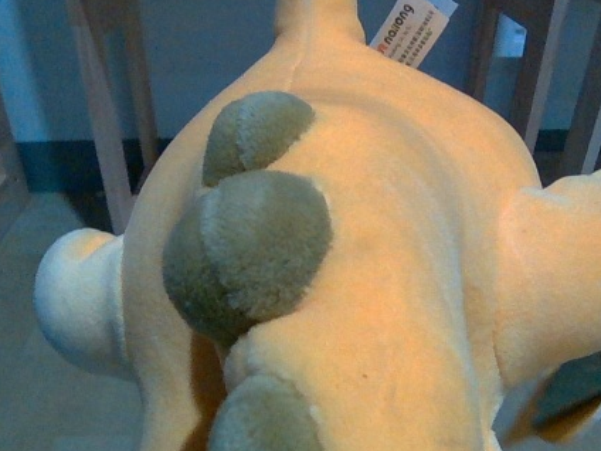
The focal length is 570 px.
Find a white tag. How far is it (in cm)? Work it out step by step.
Pixel: (414, 23)
Opposite edges: (391, 9), (437, 37)
Size in the image = sqrt((437 - 391)**2 + (37 - 9)**2) = 54 px
Real size ~ 2.0 cm
Depth = focal length * real size / size in the image = 570 * 2.0 / 54 = 21.1 cm
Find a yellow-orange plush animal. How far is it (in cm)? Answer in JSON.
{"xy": [401, 295], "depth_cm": 7.4}
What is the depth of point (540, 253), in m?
0.13
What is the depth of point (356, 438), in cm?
6.2
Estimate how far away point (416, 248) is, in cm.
7.9
